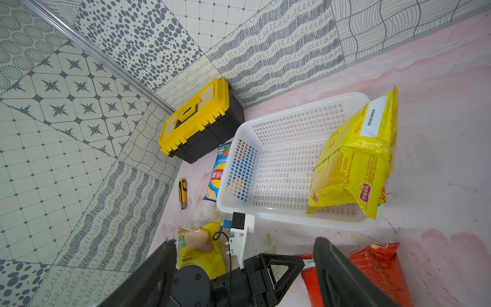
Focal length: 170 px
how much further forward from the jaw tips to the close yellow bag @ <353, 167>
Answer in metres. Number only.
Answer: 0.134
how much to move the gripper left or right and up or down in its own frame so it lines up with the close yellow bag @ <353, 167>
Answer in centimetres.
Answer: right: 14.6; down: 3.5
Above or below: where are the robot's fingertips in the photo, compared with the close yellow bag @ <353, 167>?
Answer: below
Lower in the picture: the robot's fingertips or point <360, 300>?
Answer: point <360, 300>
